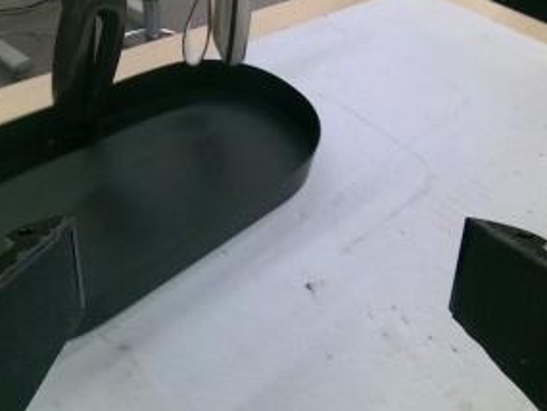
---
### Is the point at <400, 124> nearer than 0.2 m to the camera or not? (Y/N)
N

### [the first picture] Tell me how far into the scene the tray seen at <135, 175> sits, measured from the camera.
about 0.297 m

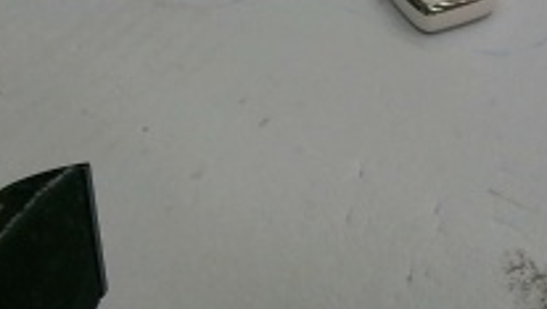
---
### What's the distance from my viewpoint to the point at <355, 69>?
about 0.228 m

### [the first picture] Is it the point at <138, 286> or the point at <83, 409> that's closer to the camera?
the point at <83, 409>

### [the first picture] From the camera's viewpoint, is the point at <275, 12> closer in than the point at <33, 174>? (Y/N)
N

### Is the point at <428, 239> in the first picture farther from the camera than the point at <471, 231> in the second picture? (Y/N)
Y

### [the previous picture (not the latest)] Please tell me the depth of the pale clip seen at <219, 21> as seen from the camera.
about 0.289 m

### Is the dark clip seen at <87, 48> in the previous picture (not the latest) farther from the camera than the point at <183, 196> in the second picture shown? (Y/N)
Y

